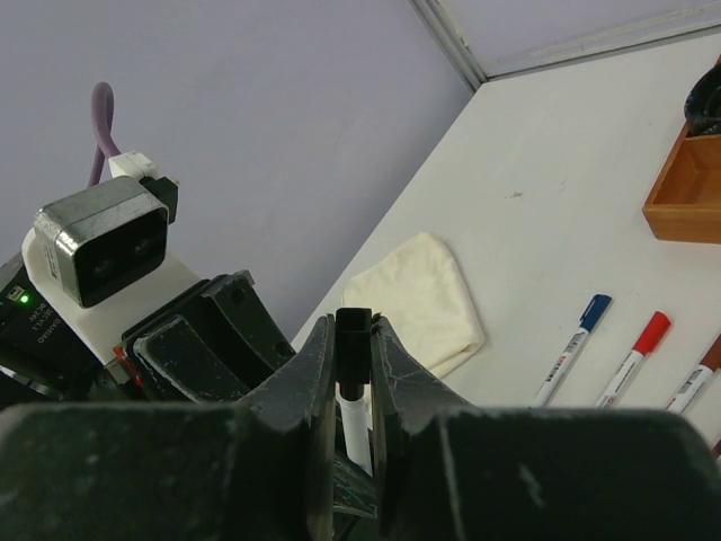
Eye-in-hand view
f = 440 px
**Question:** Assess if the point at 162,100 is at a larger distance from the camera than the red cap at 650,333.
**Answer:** Yes

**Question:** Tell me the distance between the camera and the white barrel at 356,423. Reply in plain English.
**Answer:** About 162 millimeters from the camera.

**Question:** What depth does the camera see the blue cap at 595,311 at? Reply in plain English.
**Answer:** The blue cap at 595,311 sits about 420 millimeters away.

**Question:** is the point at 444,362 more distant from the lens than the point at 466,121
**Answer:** No

